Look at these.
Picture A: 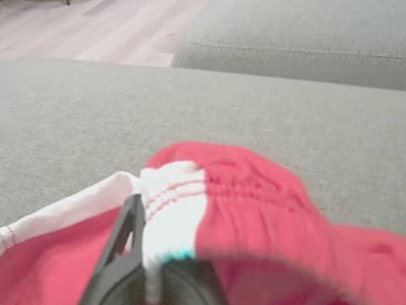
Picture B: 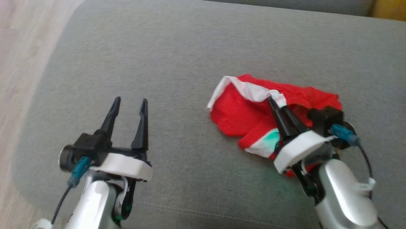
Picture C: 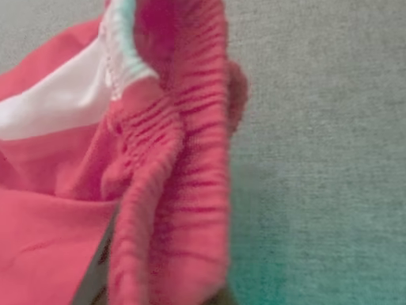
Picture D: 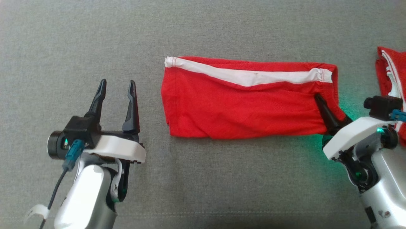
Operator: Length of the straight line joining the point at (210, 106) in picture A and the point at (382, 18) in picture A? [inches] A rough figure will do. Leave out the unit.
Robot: 11
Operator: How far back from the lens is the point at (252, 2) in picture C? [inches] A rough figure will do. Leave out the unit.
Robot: 7
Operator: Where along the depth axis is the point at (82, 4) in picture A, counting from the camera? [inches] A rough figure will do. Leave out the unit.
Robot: 77
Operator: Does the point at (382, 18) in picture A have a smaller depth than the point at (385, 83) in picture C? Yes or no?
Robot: no
